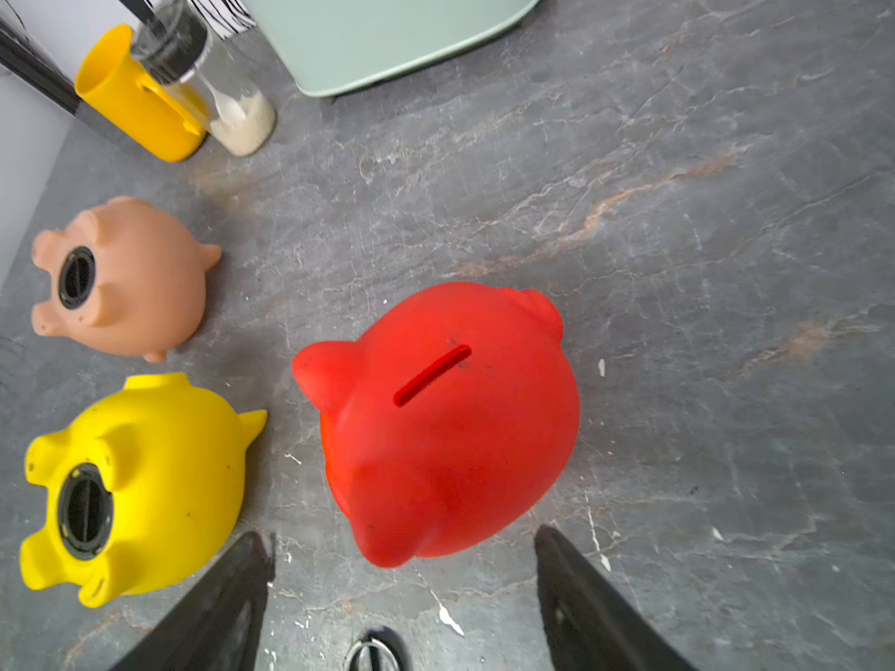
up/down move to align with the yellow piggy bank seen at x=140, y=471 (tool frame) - down: 5.8 cm
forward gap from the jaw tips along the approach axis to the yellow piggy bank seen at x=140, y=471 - 8.0 cm
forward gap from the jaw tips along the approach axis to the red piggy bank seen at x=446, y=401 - 4.4 cm
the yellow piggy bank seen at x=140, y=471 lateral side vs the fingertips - left
